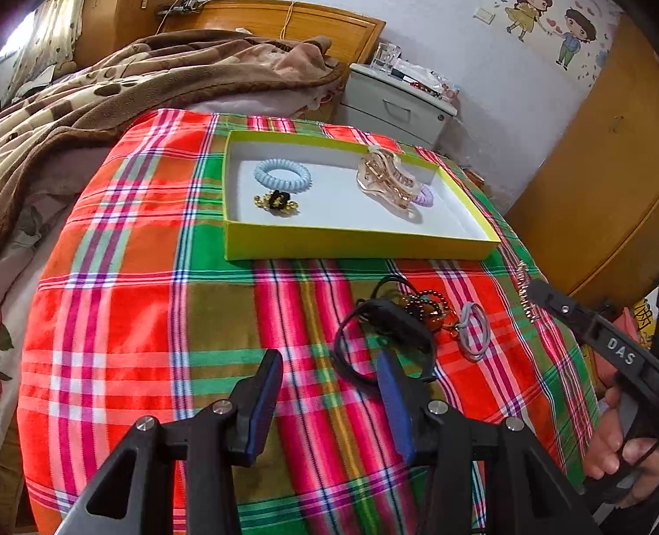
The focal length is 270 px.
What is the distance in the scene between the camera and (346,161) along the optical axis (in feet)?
0.99

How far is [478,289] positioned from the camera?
0.24m

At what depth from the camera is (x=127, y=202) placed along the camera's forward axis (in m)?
0.18

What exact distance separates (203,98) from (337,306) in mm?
495

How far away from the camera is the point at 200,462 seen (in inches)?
1.90

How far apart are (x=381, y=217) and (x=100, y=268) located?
24.5 centimetres

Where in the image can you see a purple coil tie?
(423,200)

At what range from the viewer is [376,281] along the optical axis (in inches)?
7.92

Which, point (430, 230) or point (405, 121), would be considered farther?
point (405, 121)

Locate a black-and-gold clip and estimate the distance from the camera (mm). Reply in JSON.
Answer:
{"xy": [277, 201], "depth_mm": 209}

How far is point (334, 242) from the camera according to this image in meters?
0.19

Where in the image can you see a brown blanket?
(114, 87)

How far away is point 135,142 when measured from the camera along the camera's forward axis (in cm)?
23.7

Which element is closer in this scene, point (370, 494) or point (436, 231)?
point (370, 494)

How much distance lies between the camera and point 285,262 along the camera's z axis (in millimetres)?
190

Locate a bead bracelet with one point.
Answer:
[424,303]

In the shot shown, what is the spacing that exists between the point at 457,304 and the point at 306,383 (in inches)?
6.01

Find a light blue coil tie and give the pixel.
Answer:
(283, 173)

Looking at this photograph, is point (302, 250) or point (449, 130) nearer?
point (302, 250)

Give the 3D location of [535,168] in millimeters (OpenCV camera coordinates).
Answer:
(1124, -570, 1077)

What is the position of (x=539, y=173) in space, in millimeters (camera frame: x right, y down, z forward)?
(1117, -530, 1048)

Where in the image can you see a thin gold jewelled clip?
(523, 287)

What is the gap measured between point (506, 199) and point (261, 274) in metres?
1.56
